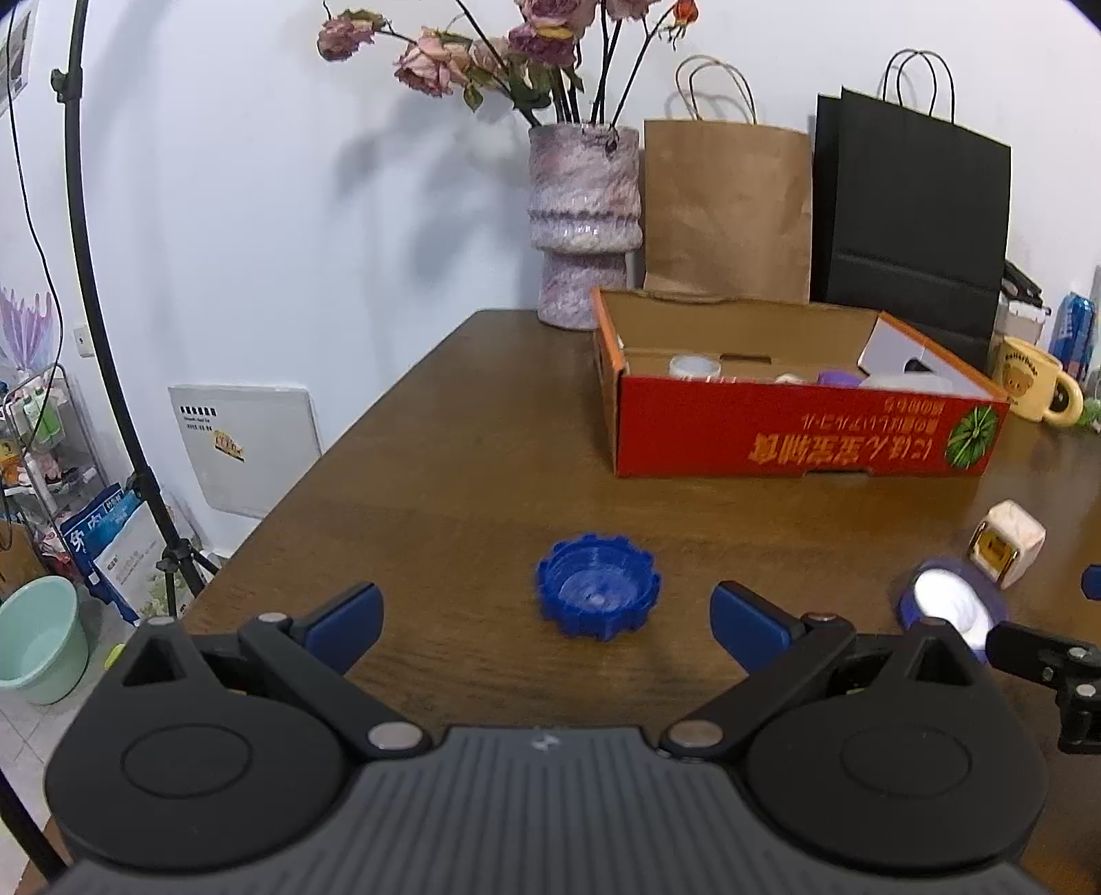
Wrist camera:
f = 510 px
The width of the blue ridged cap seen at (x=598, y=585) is 0.052 metres.
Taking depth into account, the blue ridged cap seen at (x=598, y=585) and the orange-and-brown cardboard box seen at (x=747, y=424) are 0.144 metres apart.
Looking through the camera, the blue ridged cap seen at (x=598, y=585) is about 0.226 metres away.
